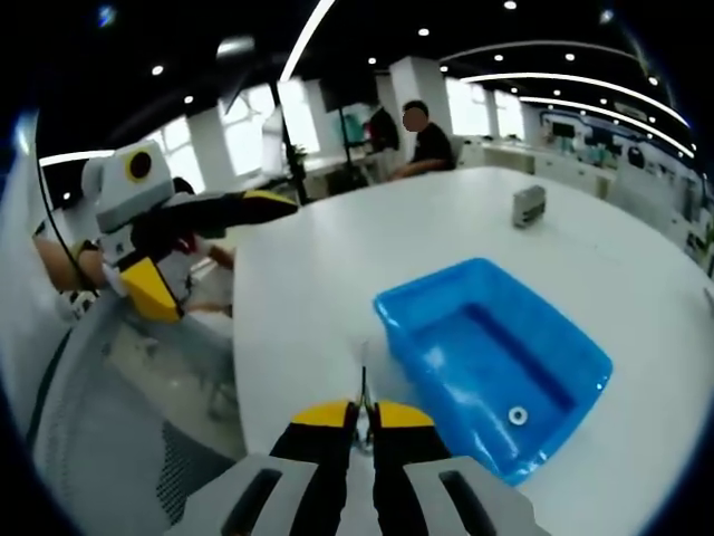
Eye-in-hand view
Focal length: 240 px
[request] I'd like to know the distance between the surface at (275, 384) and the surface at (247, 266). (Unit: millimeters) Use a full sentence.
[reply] The vector from the surface at (275, 384) to the surface at (247, 266) has a length of 293mm.
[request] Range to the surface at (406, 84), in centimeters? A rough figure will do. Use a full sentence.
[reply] From the viewpoint of this photo, the surface at (406, 84) is 269cm away.
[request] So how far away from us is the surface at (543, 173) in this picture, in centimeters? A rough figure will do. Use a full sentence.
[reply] The camera sees the surface at (543, 173) at a depth of 170cm.
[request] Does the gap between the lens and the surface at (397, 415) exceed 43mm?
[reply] Yes
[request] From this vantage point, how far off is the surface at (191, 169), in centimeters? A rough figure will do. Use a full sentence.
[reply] Relative to the camera, the surface at (191, 169) sits at a depth of 286cm.
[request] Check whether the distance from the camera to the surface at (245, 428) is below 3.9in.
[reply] No
